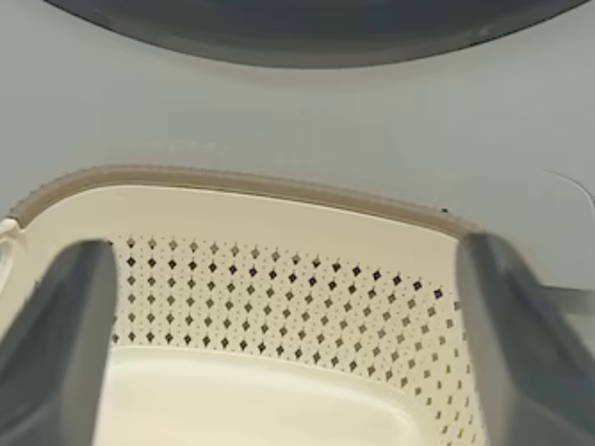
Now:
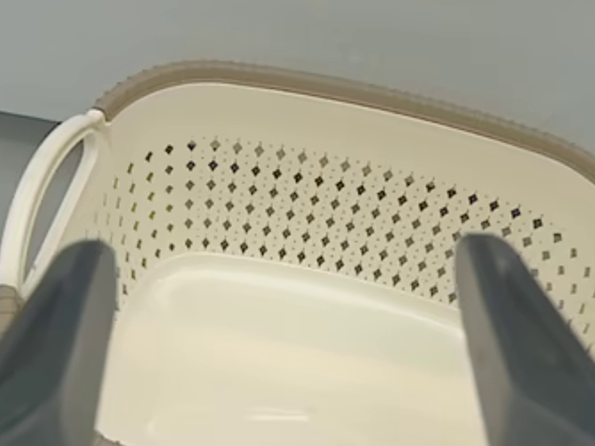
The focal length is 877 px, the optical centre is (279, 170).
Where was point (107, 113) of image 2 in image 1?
[22, 220]
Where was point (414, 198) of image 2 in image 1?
[323, 279]
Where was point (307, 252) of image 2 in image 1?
[230, 338]
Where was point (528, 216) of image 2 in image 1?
[429, 288]
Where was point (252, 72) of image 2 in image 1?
[161, 173]
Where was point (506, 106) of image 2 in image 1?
[406, 186]
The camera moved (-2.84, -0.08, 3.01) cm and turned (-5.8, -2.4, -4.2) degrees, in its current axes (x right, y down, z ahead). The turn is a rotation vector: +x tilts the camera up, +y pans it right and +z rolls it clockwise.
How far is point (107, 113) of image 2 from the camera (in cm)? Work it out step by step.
Match in image 1: (22, 220)
Lens distortion: small
With the camera's turn undone = (22, 220) rotated by (5.8, 2.4, 4.2) degrees = (62, 114)
Parallax in x = 62 - 107 = -45 px
Pixels from centre = 62 - 279 = -217 px
Depth = (focal length * move right - pixels from centre * move ahead) / parallax = (877 * (-2.84) - (-217) * 3.01) / (-45) = (-2490.68 - (-653.17)) / (-45) = -1837.51 / (-45) = 40.8 cm
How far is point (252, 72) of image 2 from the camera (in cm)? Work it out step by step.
Match in image 1: (161, 173)
Lens distortion: small
With the camera's turn undone = (161, 173) rotated by (5.8, 2.4, 4.2) degrees = (201, 77)
Parallax in x = 201 - 252 = -51 px
Pixels from centre = 201 - 279 = -78 px
Depth = (focal length * move right - pixels from centre * move ahead) / parallax = (877 * (-2.84) - (-78) * 3.01) / (-51) = (-2490.68 - (-234.78)) / (-51) = -2255.9 / (-51) = 44.2 cm
